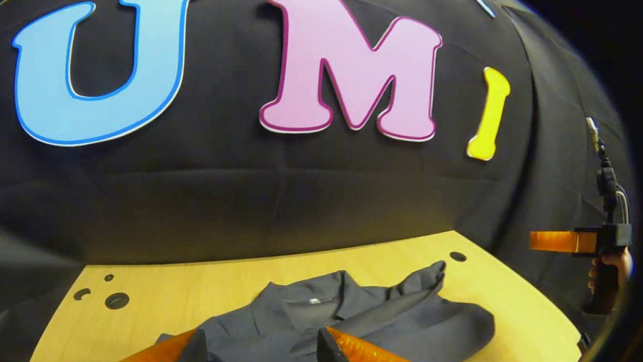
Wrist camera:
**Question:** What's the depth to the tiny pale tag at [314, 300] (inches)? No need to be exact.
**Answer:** It's about 16 in away.

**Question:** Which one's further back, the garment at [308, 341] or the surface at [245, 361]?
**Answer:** The garment at [308, 341] sits farther back.

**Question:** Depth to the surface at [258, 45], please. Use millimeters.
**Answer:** About 316 mm.

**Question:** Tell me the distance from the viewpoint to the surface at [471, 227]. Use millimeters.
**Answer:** 737 mm from the camera.

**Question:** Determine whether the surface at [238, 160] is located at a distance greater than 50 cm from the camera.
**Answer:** No.

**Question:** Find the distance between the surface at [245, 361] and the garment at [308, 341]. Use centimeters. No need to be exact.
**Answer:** 10 cm

